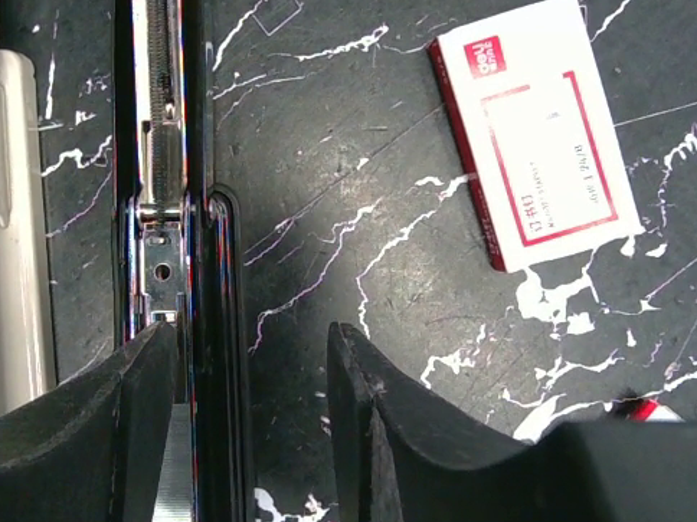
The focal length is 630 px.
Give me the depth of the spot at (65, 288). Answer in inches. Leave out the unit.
7.0
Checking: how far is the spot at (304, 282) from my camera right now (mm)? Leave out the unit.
184
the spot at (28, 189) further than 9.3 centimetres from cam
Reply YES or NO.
YES
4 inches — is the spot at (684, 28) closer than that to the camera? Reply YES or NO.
NO
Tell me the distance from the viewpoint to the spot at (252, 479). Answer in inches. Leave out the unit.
7.2
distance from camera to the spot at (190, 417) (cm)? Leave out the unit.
16.6
